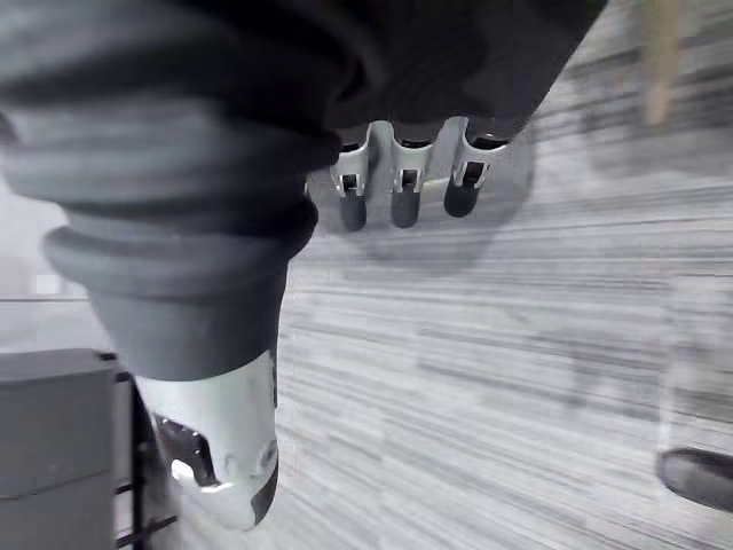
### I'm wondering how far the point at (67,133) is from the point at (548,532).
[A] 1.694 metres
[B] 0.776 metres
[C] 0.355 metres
B

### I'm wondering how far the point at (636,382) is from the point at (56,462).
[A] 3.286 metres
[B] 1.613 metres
B

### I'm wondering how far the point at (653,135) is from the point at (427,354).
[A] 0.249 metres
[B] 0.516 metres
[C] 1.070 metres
B

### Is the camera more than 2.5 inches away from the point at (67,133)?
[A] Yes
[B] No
A

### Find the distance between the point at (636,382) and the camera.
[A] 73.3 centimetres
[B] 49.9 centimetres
B

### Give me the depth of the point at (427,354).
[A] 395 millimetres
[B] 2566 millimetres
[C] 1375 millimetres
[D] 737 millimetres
D

